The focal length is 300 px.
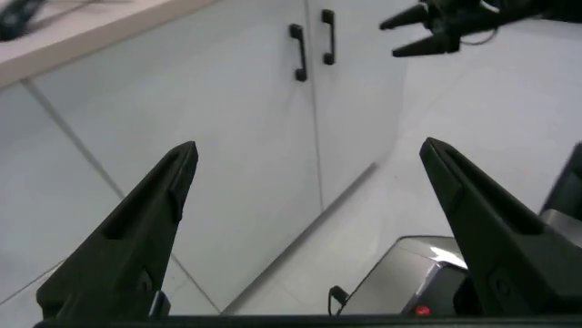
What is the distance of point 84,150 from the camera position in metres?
0.354

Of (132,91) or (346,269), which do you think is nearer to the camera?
(132,91)

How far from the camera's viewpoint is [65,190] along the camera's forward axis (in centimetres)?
35.9

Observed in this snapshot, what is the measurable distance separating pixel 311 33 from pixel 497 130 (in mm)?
1031

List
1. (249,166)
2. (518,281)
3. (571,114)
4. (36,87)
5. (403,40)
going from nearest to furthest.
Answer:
(518,281)
(36,87)
(249,166)
(403,40)
(571,114)

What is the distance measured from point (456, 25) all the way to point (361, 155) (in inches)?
20.15

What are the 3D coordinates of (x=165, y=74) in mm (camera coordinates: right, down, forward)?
(-160, -124, 382)

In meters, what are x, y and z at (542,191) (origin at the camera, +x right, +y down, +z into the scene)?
(0.861, 0.073, 1.001)

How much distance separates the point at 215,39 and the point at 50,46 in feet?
0.618

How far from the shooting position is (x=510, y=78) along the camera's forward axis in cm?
140.4

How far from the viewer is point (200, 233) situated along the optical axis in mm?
554

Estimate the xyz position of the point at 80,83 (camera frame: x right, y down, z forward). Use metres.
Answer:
(-0.227, -0.094, 0.319)

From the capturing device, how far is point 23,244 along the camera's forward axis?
35.2 cm

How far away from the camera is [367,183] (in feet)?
3.574

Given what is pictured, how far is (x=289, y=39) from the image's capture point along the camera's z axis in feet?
1.670

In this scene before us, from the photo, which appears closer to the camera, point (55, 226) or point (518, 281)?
point (518, 281)

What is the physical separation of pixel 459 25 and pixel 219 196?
1.533 feet

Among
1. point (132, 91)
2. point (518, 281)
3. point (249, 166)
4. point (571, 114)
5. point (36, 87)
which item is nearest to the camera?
point (518, 281)

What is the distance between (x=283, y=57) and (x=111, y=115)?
289 mm

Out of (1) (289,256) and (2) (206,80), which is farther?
(1) (289,256)

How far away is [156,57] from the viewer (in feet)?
1.194

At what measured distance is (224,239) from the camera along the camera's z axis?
1.991ft

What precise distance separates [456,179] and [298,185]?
61.9 centimetres
